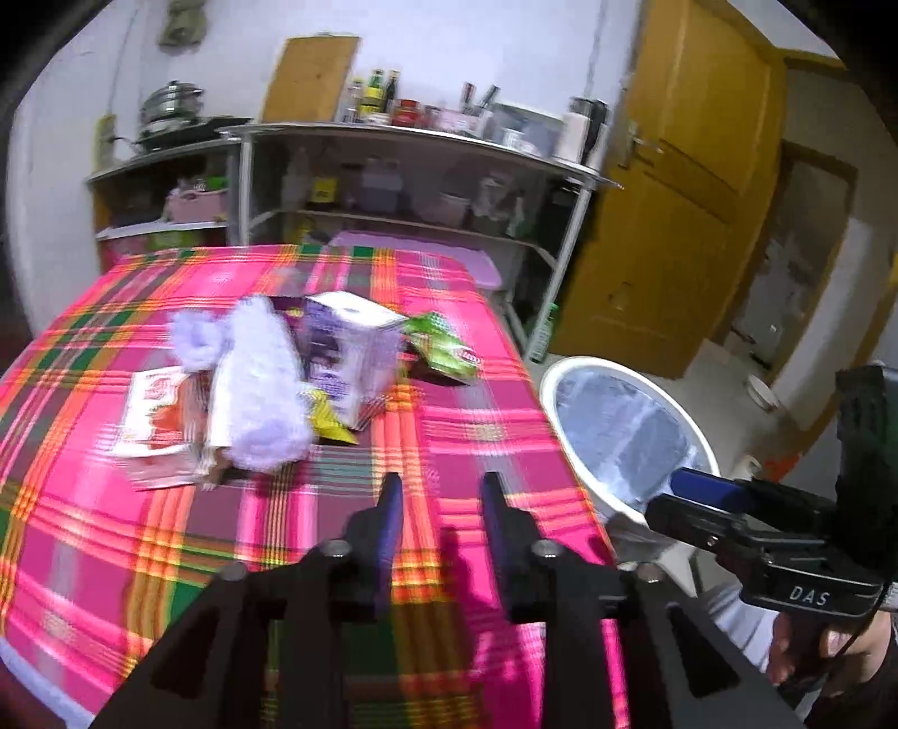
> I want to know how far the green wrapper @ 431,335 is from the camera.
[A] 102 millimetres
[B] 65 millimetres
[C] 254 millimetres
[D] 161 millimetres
C
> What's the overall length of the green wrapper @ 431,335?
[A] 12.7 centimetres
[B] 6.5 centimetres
B
